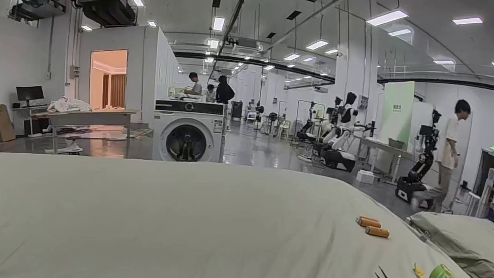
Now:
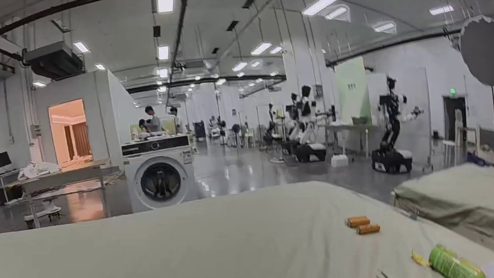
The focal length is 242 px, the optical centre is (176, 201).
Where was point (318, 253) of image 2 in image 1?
[323, 236]
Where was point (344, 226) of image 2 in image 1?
[354, 222]
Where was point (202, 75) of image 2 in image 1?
[252, 56]
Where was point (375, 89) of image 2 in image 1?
[419, 118]
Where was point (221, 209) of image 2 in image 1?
[239, 176]
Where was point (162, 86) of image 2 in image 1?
[210, 57]
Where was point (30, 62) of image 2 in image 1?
[83, 5]
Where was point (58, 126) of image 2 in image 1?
[98, 72]
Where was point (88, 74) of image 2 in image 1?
[138, 28]
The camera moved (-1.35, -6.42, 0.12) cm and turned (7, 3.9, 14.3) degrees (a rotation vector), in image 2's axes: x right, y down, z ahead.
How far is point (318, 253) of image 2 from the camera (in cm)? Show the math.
Same point in image 1: (323, 236)
Lens distortion: too large to triangulate
Depth by eye ≈ 49.5 cm
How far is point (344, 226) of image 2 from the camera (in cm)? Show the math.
Same point in image 1: (354, 222)
Lens distortion: too large to triangulate
Depth by eye ≈ 59.1 cm
